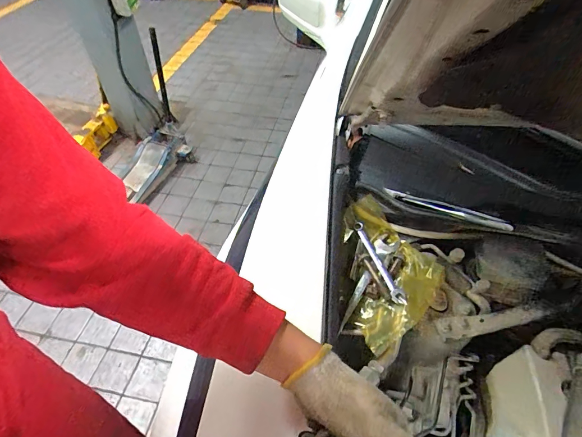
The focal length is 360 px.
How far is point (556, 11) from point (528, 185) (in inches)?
16.15

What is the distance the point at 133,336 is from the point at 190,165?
1214mm

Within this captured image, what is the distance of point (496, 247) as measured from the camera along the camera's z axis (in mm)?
596

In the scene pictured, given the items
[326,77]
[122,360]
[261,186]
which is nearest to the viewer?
[326,77]

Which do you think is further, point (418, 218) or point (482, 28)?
point (418, 218)

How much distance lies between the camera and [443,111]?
44.8 centimetres

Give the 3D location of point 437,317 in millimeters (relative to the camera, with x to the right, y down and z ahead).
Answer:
(222, 150, 532)

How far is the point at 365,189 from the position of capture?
0.61m

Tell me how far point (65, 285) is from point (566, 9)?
1.473 ft

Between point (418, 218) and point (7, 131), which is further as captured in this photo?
point (418, 218)

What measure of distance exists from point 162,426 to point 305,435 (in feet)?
1.00

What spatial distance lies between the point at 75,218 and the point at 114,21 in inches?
91.39

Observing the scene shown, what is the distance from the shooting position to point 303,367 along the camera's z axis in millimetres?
355

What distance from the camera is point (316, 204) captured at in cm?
162.0

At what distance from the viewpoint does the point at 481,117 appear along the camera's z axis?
45.7cm

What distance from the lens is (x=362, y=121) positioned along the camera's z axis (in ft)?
1.98

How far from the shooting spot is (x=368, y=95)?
0.49 meters

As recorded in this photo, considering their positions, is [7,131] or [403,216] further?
[403,216]

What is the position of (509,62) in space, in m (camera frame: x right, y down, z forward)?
(0.194, -0.139, 0.311)

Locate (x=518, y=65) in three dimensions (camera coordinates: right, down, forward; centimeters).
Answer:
(20.9, -14.0, 32.0)

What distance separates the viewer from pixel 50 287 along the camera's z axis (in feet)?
1.09

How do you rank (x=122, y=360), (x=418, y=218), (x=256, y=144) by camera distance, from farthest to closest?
1. (x=256, y=144)
2. (x=122, y=360)
3. (x=418, y=218)

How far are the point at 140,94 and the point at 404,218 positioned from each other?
7.446ft
